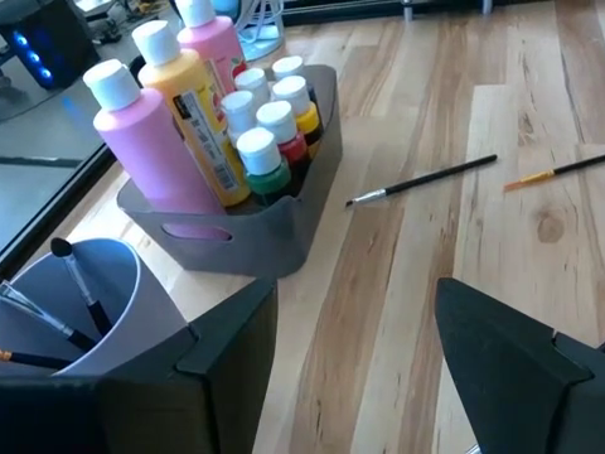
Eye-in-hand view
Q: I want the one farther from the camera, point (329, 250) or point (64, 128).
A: Point (64, 128)
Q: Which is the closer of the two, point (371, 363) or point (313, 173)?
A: Point (371, 363)
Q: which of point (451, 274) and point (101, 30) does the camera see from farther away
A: Point (101, 30)
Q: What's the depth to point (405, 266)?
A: About 306 mm
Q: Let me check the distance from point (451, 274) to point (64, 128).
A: About 3029 mm
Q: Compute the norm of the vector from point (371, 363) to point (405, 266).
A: About 80 mm
